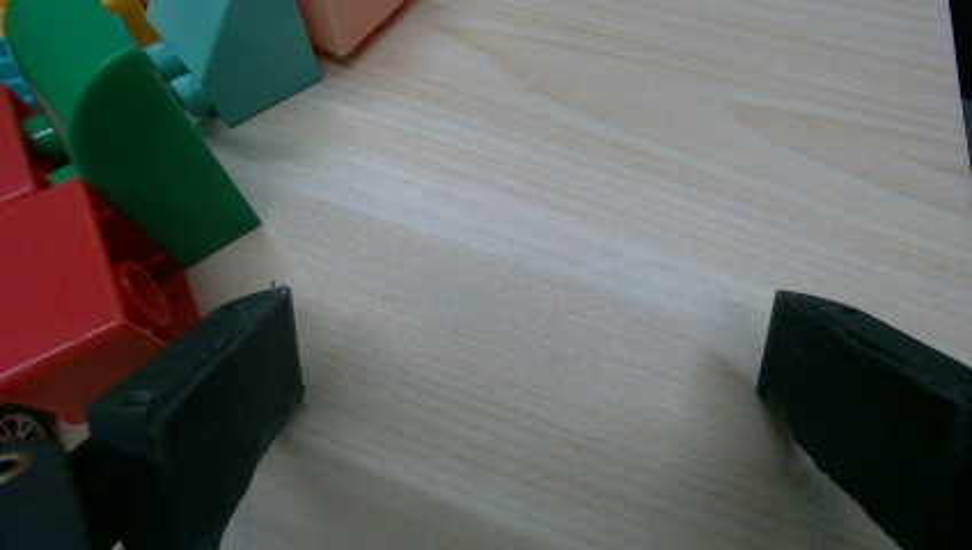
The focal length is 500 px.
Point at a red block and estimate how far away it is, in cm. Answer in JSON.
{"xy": [95, 294], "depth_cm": 7.3}
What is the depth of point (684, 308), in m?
0.107
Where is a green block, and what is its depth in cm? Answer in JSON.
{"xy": [140, 154], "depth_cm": 8.6}
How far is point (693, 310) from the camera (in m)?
0.106
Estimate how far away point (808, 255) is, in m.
0.112
